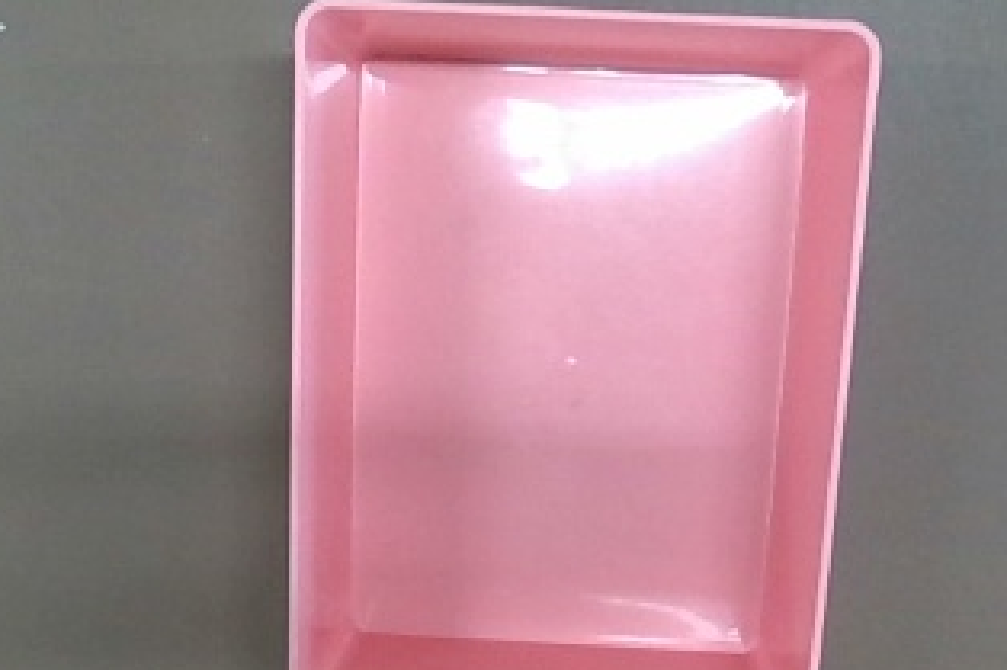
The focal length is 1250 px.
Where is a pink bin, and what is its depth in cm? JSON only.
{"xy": [578, 267], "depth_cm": 62.5}
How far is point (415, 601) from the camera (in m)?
0.666
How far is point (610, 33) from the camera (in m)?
0.533
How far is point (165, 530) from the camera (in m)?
0.661
